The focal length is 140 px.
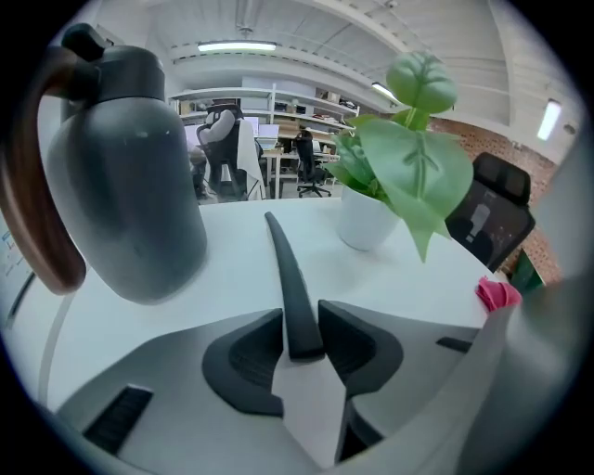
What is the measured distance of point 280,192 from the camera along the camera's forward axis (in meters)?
2.195

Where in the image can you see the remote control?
[286, 270]

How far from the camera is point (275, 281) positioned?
0.478 feet

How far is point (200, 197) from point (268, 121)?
76.50 inches

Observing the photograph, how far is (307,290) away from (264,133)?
2.516m

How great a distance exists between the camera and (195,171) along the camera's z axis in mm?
1587

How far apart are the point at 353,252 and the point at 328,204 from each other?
0.170 metres

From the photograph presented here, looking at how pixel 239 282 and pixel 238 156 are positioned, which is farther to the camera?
pixel 238 156

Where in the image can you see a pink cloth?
(497, 293)

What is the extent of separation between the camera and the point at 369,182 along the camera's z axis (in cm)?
15.9

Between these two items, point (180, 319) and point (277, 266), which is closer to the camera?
point (180, 319)

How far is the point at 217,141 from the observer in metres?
0.895

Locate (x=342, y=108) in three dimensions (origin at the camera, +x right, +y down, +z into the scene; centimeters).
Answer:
(94.6, -275.1, 234.6)

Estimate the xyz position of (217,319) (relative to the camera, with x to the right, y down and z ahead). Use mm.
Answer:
(-71, 76, 102)

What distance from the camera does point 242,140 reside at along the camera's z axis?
3.176ft

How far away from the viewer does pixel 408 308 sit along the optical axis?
12.5 centimetres

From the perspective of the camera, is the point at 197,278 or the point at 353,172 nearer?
the point at 197,278

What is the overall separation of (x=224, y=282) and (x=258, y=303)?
0.149 feet

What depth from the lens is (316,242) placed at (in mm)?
208
